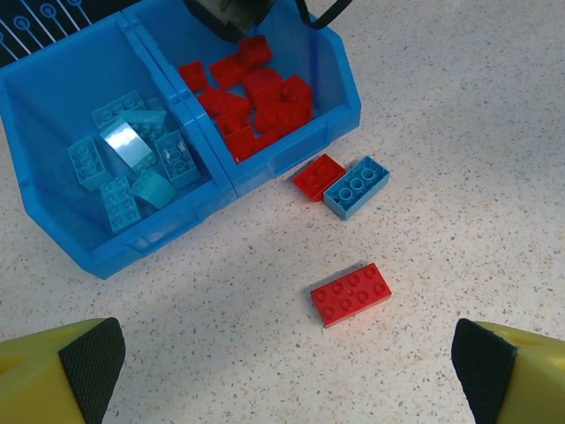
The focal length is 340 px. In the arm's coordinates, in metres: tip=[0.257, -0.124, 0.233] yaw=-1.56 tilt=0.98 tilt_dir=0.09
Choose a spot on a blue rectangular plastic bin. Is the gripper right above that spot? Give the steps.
Blue rectangular plastic bin: at (51, 90)
Where the gripper would land: (317, 379)
Error right in the picture ≈ -0.287 m
Error up in the picture ≈ 0.287 m
Picture right, in the arm's axes = (cos(yaw), sin(yaw)) = (cos(-1.56), sin(-1.56)) = (0.011, -1.000)
Picture up, in the arm's axes = (-sin(yaw), cos(yaw)) = (1.000, 0.011)
Move = error right * picture right + error up * picture up = -0.287 * (0.011, -1.000) + 0.287 * (1.000, 0.011) = (0.284, 0.290) m
Goal = tip + move = (0.257, -0.124) + (0.284, 0.290) = (0.541, 0.166) m
Length of the move = sqrt(0.284^2 + 0.290^2) = 0.406 m
Lined up (within 0.02 m)? 0.406 >= 0.02, so no
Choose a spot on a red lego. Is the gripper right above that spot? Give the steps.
Red lego: at (356, 291)
Where the gripper would land: (317, 379)
Error right in the picture ≈ 0.037 m
Error up in the picture ≈ 0.069 m
Picture right, in the arm's axes = (cos(yaw), sin(yaw)) = (cos(-1.56), sin(-1.56)) = (0.011, -1.000)
Picture up, in the arm's axes = (-sin(yaw), cos(yaw)) = (1.000, 0.011)
Move = error right * picture right + error up * picture up = 0.037 * (0.011, -1.000) + 0.069 * (1.000, 0.011) = (0.069, -0.036) m
Goal = tip + move = (0.257, -0.124) + (0.069, -0.036) = (0.326, -0.160) m
Length of the move = sqrt(0.069^2 + (-0.036)^2) = 0.078 m
Lined up (within 0.02 m)? 0.078 >= 0.02, so no
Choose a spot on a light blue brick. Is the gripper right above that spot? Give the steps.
Light blue brick: at (359, 185)
Where the gripper would land: (317, 379)
Error right in the picture ≈ 0.049 m
Error up in the picture ≈ 0.178 m
Picture right, in the arm's axes = (cos(yaw), sin(yaw)) = (cos(-1.56), sin(-1.56)) = (0.011, -1.000)
Picture up, in the arm's axes = (-sin(yaw), cos(yaw)) = (1.000, 0.011)
Move = error right * picture right + error up * picture up = 0.049 * (0.011, -1.000) + 0.178 * (1.000, 0.011) = (0.179, -0.047) m
Goal = tip + move = (0.257, -0.124) + (0.179, -0.047) = (0.436, -0.171) m
Length of the move = sqrt(0.179^2 + (-0.047)^2) = 0.185 m
Lined up (within 0.02 m)? 0.185 >= 0.02, so no
